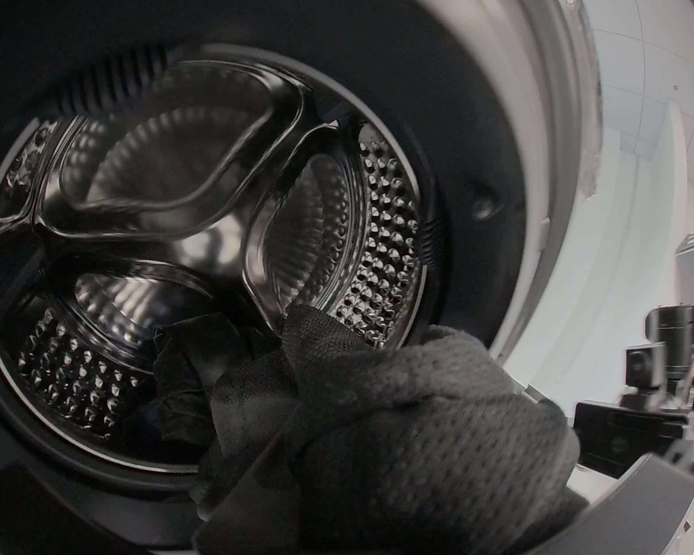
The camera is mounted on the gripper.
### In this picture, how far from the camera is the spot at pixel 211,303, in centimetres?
~29.0cm

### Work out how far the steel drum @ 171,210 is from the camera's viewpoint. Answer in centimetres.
~21.8cm

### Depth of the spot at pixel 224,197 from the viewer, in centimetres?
~24.3cm

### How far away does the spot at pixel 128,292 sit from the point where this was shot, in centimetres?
~22.8cm

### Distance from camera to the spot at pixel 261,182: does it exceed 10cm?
yes

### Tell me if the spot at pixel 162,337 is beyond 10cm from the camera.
yes

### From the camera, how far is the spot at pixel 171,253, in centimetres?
~23.8cm

